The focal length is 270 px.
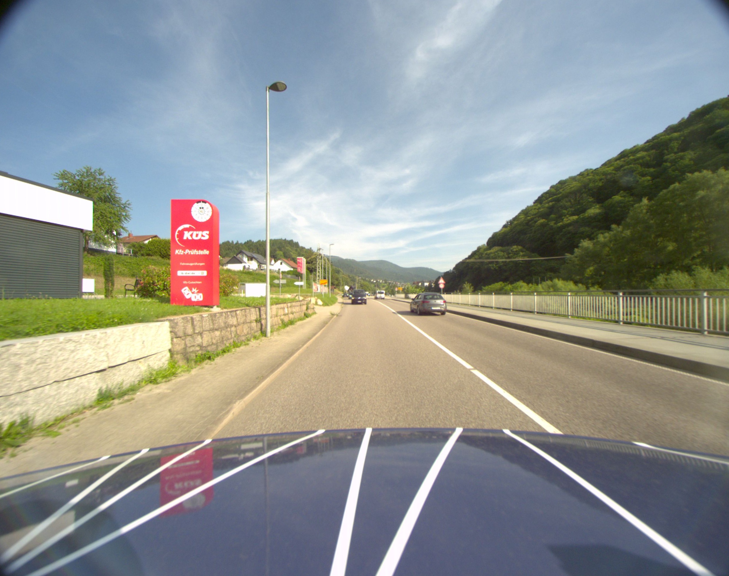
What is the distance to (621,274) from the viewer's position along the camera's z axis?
233 ft

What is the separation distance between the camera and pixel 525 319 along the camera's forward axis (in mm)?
12547

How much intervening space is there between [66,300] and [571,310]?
18069mm

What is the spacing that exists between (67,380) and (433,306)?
1378cm

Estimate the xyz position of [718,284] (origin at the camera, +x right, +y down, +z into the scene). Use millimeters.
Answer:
(30156, -302, 22116)

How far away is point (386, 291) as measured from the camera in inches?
2284

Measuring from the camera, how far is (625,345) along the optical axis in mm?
6601

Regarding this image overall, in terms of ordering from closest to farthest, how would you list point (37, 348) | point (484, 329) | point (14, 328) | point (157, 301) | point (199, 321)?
point (37, 348)
point (14, 328)
point (199, 321)
point (157, 301)
point (484, 329)

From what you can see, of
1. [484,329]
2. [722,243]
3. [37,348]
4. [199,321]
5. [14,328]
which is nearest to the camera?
[37,348]

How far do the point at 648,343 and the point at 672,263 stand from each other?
79.9 meters

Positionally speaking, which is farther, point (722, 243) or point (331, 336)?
point (722, 243)

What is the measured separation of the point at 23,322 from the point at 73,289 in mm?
5388

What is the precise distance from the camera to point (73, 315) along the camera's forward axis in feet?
16.4

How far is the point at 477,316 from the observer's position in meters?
14.4

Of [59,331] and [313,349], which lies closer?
[59,331]

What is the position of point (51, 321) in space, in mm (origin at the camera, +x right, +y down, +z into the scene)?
(-4998, 532, 4369)

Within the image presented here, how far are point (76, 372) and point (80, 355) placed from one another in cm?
20

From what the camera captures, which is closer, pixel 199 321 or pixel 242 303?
pixel 199 321

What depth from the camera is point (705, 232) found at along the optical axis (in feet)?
163

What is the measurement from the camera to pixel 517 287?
6573 centimetres

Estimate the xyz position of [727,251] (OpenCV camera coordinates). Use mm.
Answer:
(67252, -6694, 48217)

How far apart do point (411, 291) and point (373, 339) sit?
4752 cm

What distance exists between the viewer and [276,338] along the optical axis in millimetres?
9081
